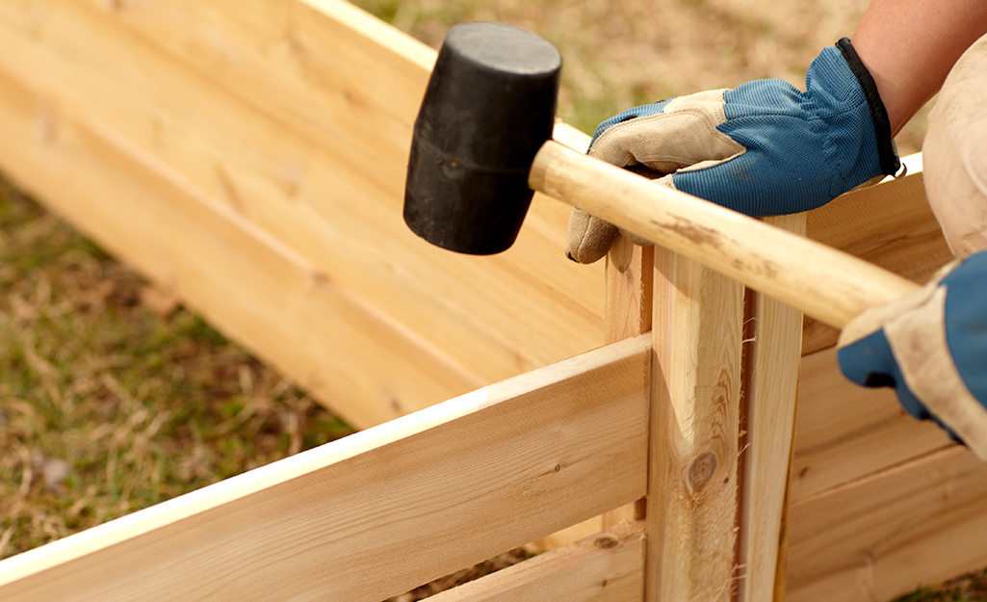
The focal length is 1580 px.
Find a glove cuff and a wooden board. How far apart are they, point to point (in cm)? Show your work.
Glove cuff: at (875, 110), depth ≈ 87.5 cm
Wooden board: at (766, 438), depth ≈ 96.6 cm
Offset across the image ≈ 19.5 cm
Depth offset = 96.6 − 87.5 = 9.1 cm
Total distance = √(offset across the image² + depth offset²) = √(19.5² + 9.1²) = 21.5 cm
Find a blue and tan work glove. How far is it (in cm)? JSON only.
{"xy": [752, 145], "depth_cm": 85.5}
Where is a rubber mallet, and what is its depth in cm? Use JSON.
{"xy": [523, 157], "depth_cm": 83.3}
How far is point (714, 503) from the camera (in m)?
0.948
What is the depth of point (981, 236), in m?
0.826
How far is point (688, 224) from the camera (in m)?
0.773
